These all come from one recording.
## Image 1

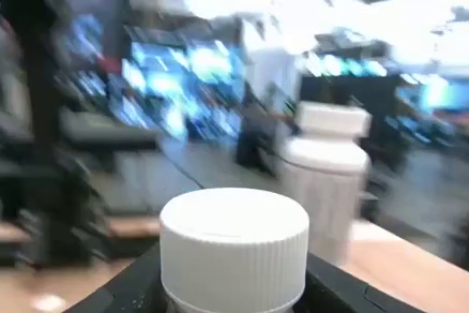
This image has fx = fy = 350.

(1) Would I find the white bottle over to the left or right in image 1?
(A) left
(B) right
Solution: (B) right
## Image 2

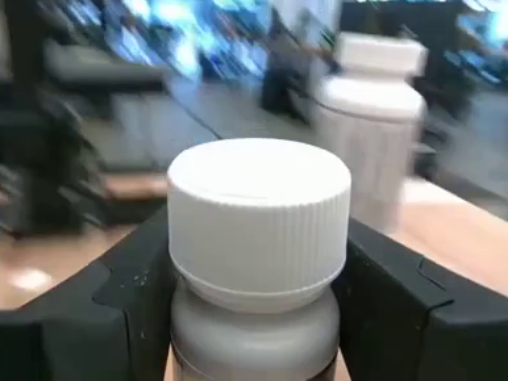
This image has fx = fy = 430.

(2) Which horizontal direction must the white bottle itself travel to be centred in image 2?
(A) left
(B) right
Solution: (A) left
